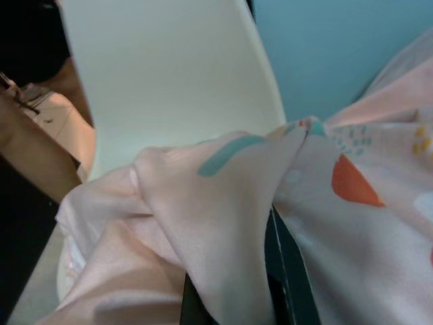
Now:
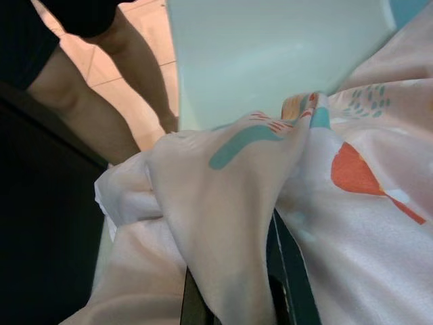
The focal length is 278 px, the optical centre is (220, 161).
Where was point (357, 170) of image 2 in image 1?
moved
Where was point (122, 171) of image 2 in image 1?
moved
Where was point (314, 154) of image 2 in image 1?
moved
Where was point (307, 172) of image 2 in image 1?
moved
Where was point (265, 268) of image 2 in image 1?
on the gripper
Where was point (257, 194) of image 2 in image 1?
moved
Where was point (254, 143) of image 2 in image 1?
moved
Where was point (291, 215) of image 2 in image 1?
moved
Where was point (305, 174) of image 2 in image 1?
moved
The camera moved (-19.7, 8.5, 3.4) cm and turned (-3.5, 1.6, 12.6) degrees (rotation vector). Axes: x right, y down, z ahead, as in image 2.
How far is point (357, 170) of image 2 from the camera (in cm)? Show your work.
In image 1: it moved, so can't triangulate
Depth by eye ≈ 9.2 cm
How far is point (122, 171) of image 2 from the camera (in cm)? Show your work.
In image 1: it moved, so can't triangulate
Depth by eye ≈ 15.1 cm
